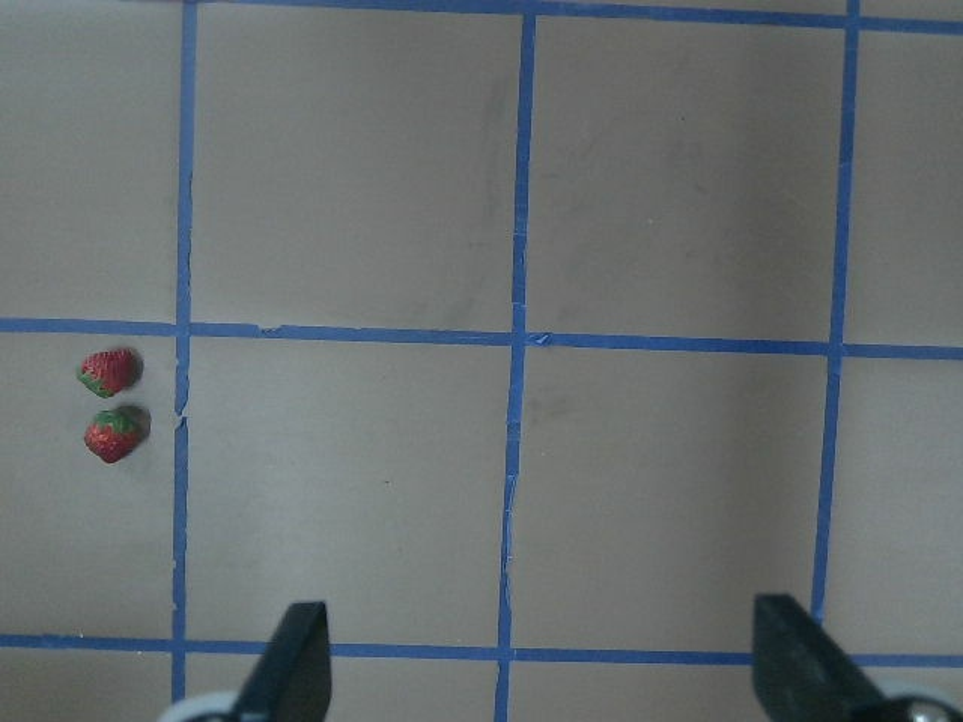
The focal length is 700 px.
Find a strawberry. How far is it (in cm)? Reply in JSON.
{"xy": [106, 372], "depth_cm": 47.8}
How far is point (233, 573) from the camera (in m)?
0.516
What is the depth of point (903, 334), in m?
0.517
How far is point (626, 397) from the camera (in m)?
0.516
